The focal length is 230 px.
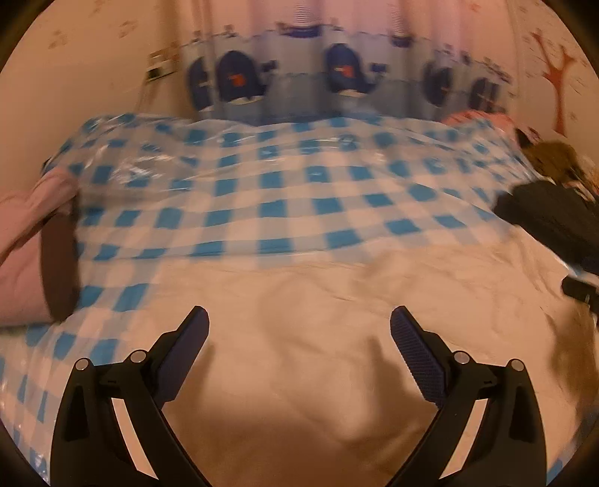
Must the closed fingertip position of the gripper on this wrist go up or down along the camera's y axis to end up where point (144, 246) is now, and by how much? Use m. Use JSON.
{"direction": "up", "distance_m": 0.034}

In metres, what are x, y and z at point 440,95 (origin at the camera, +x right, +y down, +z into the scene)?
(0.648, -0.687, 0.750)

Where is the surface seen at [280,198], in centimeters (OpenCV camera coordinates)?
(-3.7, -9.8, 48.0)

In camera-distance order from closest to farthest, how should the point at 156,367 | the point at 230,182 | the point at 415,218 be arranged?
the point at 156,367, the point at 415,218, the point at 230,182

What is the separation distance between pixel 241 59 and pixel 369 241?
0.816 meters

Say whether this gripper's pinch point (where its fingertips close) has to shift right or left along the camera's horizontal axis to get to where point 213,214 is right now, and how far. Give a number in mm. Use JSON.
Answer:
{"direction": "left", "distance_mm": 173}

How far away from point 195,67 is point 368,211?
0.778 m

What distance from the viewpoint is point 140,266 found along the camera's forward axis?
32.7 centimetres

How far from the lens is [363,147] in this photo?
583mm

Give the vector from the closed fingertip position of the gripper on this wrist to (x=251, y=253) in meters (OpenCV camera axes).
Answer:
(-0.072, -0.023, 0.226)

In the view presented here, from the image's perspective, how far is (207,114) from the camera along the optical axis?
2.325 ft

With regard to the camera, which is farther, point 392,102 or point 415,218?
point 392,102

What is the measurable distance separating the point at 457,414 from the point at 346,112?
2.830 feet

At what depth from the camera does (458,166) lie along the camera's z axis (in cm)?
51.8

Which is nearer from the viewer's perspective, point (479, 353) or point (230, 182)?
point (479, 353)

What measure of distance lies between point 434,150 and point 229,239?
1.976 ft

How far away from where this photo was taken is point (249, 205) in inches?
18.52

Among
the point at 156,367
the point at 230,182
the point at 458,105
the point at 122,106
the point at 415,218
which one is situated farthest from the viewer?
the point at 458,105

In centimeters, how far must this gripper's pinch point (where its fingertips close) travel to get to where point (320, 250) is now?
23.3

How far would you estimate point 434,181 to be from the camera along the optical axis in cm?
49.5

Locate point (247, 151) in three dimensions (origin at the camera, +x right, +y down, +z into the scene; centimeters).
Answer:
(-14.0, -25.8, 59.4)

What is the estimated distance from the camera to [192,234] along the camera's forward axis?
403mm

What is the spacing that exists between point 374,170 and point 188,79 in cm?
72.1

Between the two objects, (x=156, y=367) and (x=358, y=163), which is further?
(x=358, y=163)

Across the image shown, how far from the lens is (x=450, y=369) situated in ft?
0.204

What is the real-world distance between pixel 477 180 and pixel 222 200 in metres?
0.681

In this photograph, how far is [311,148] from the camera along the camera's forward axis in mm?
585
